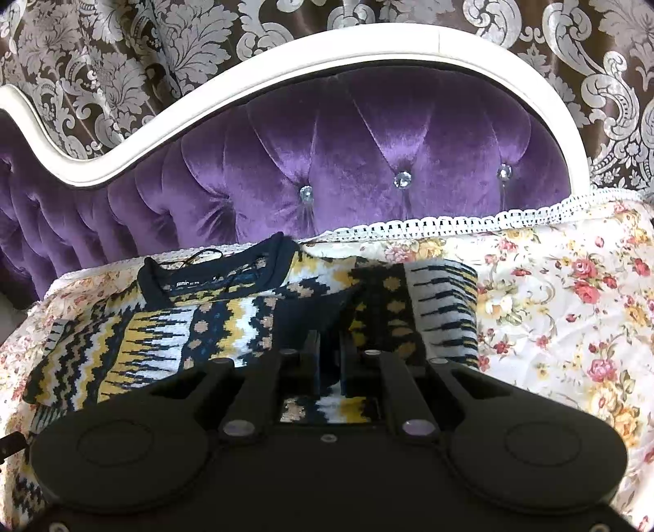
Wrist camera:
### Is distance camera to the spot at pixel 230,269 smaller than 370 mm? Reply YES or NO.
YES

### Of the two, the spot at pixel 211,274 and the spot at pixel 486,263, which is closest to the camera?
spot at pixel 486,263

### What is the distance between the camera and the purple tufted headboard located at 368,163 in mm?
257

### Is the spot at pixel 216,306 at less than 360 mm from the camera? Reply YES or NO.
YES

### Based on this photo, what's the distance between the spot at pixel 514,94 and the purple tufted headboard located at 368,163 in mm?
162

### what is distance of the spot at pixel 228,29 to the camera
Use mm.
229

### Could you estimate how far the spot at pixel 330,281 is from the camera in mm?
229

### how far between the spot at pixel 228,29 and the spot at pixel 216,306
Use mm.
277

